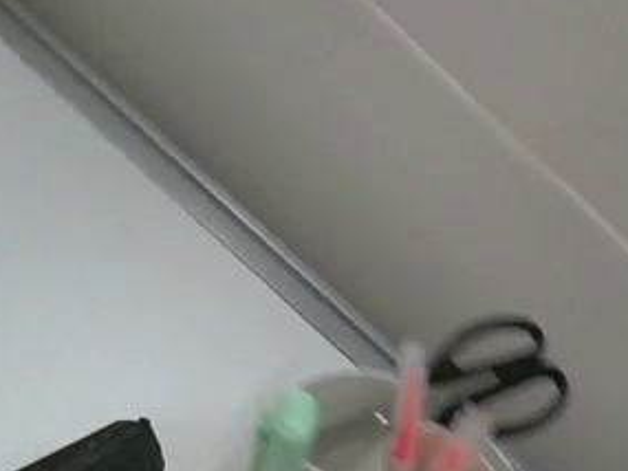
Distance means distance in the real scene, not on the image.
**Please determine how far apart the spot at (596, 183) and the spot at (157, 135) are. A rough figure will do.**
roughly 29cm

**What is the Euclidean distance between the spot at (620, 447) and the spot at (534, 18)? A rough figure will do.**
roughly 28cm

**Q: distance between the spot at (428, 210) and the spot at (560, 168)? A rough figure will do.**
roughly 9cm

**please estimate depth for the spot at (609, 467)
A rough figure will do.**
roughly 56cm

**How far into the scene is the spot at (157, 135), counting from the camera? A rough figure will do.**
roughly 61cm

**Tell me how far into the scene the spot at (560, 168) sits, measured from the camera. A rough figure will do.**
roughly 51cm

